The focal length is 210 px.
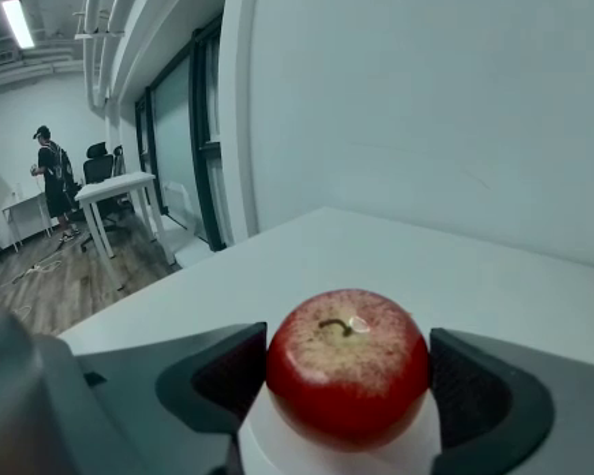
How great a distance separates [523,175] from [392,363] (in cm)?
38.7

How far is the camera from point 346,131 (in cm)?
40.6

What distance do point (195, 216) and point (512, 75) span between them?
2294 millimetres

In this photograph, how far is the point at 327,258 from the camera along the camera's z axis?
28.8 centimetres

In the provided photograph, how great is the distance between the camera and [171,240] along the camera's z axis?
82.33 inches

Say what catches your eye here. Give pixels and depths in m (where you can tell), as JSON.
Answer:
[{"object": "red apple", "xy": [346, 366], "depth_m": 0.062}, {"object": "person", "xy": [52, 169]}]

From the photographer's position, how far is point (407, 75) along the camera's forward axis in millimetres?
276

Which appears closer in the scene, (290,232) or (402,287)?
(402,287)

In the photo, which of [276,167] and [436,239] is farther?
[276,167]

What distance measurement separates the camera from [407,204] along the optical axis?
1.207 ft

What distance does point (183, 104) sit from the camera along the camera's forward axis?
1578 mm

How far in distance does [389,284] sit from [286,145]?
46.6 centimetres

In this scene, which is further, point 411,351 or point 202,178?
point 202,178

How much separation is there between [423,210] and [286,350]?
382 millimetres

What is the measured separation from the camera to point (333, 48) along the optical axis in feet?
1.15

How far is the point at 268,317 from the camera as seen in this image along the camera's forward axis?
20.4 centimetres

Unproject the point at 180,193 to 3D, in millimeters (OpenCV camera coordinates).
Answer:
(-1266, -455, 2159)

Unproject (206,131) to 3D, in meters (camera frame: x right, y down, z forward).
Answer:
(-0.681, -0.744, 1.393)
